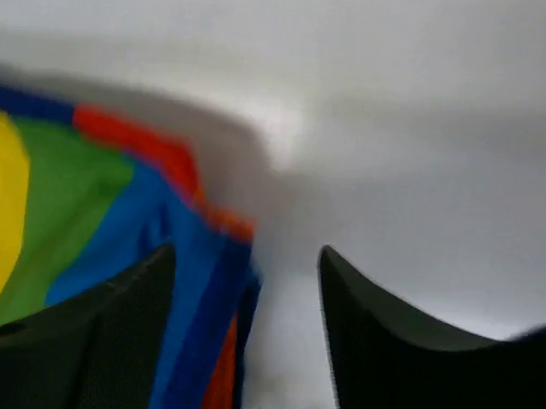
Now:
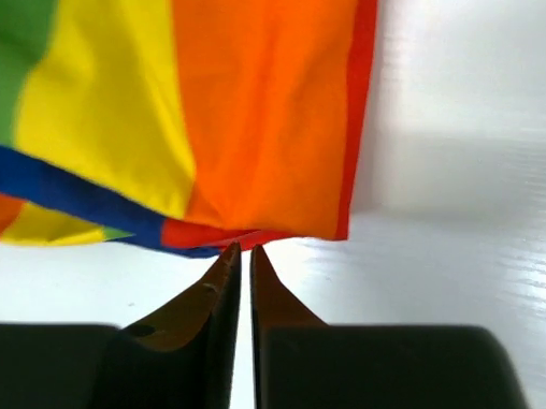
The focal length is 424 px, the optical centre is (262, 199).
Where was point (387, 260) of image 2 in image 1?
out of view
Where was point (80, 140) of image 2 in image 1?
out of view
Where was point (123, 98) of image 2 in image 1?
out of view
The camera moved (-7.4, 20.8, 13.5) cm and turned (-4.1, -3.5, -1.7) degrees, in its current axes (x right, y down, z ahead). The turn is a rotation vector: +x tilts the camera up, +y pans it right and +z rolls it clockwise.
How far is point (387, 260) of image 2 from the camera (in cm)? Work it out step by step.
In image 1: out of view, so can't triangulate
Depth by eye ≈ 18.3 cm
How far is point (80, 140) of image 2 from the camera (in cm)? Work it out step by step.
In image 1: out of view, so can't triangulate
Depth by eye ≈ 15.6 cm
